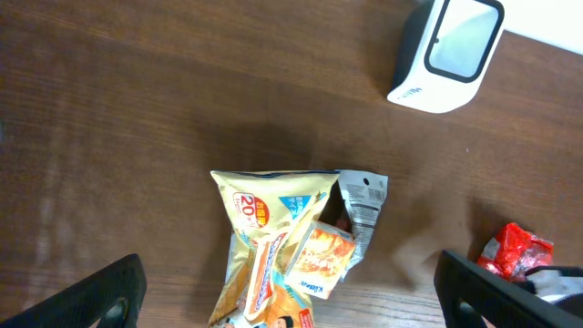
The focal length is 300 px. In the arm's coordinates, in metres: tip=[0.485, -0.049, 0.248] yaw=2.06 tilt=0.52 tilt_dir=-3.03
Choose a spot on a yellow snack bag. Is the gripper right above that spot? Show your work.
Yellow snack bag: at (274, 200)
Spot straight below the gripper: (249, 205)
Gap right in the picture ≈ 0.025 m
Gap up in the picture ≈ 0.004 m
Picture right, in the arm's axes = (cos(yaw), sin(yaw)) = (cos(2.06), sin(2.06)) = (-0.470, 0.883)
Picture up, in the arm's axes = (-sin(yaw), cos(yaw)) = (-0.883, -0.470)
Move = gap right · picture right + gap up · picture up = 0.025 · (-0.470, 0.883) + 0.004 · (-0.883, -0.470) = (-0.015, 0.020) m
New position = tip + move = (0.485, -0.049) + (-0.015, 0.020) = (0.470, -0.029) m
Distance to move = √((-0.015)² + 0.020²) = 0.025 m
Lined up (within 0.02 m)? 0.025 ≥ 0.02, so no
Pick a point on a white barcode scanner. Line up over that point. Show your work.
White barcode scanner: at (452, 31)
Spot straight below the gripper: (249, 205)
Gap right in the picture ≈ 0.213 m
Gap up in the picture ≈ 0.185 m
Picture right, in the arm's axes = (cos(yaw), sin(yaw)) = (cos(2.06), sin(2.06)) = (-0.470, 0.883)
Picture up, in the arm's axes = (-sin(yaw), cos(yaw)) = (-0.883, -0.470)
Move = gap right · picture right + gap up · picture up = 0.213 · (-0.470, 0.883) + 0.185 · (-0.883, -0.470) = (-0.263, 0.101) m
New position = tip + move = (0.485, -0.049) + (-0.263, 0.101) = (0.222, 0.052) m
Distance to move = √((-0.263)² + 0.101²) = 0.282 m
Lined up to begin with (within 0.02 m)? 0.282 ≥ 0.02, so no
